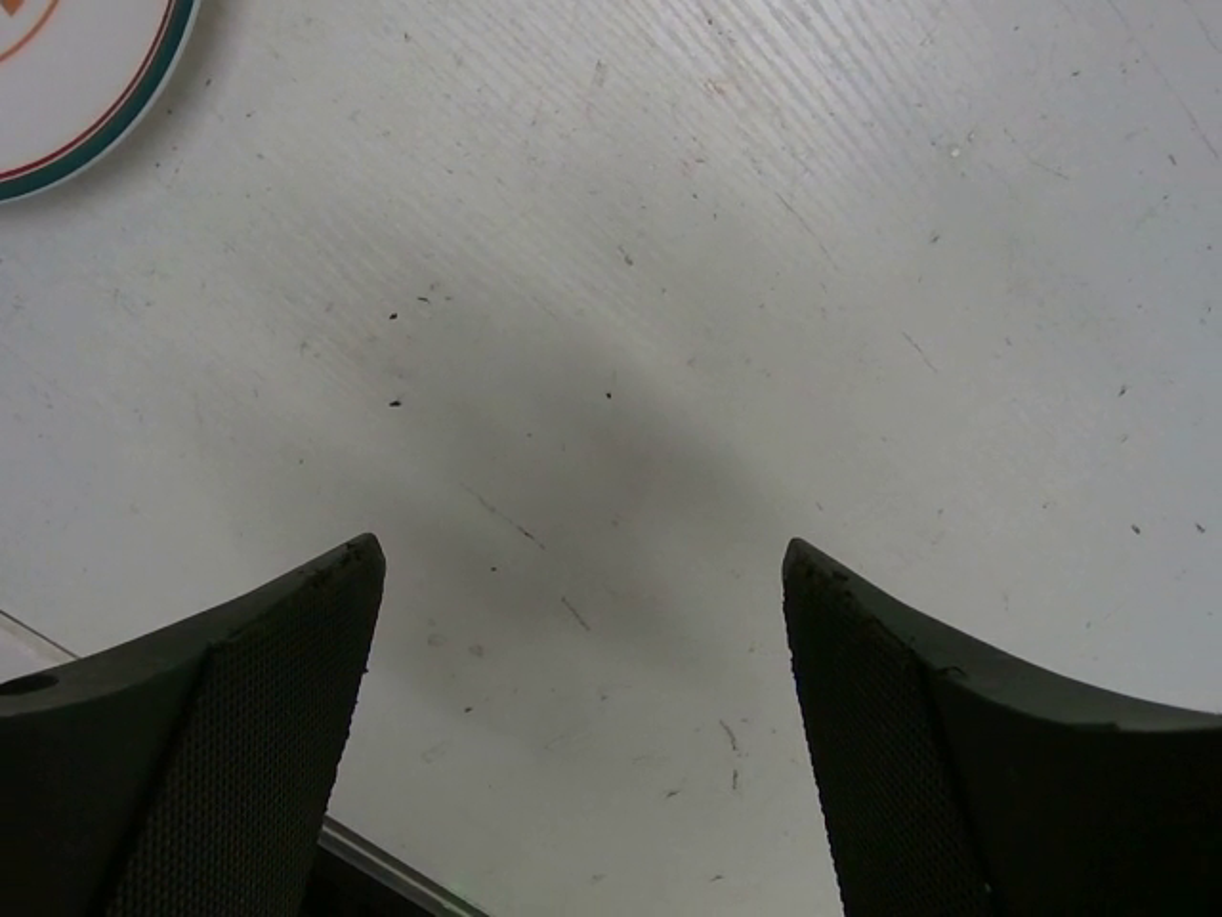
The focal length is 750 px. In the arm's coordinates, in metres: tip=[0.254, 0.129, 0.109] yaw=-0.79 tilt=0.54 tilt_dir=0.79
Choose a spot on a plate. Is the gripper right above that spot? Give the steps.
Plate: at (86, 65)
Going straight down, the gripper lands at: (595, 417)
Error right in the picture ≈ -0.136 m
Error up in the picture ≈ 0.099 m
Picture right, in the arm's axes = (cos(yaw), sin(yaw)) = (cos(-0.79), sin(-0.79)) = (0.704, -0.710)
Picture up, in the arm's axes = (-sin(yaw), cos(yaw)) = (0.710, 0.704)
Move = error right × picture right + error up × picture up = -0.136 × (0.704, -0.710) + 0.099 × (0.710, 0.704) = (-0.025, 0.166) m
Target = tip + move = (0.254, 0.129) + (-0.025, 0.166) = (0.229, 0.295) m
Length of the move = √((-0.025)² + 0.166²) = 0.168 m
Lined up (within 0.02 m)? 0.168 ≥ 0.02, so no
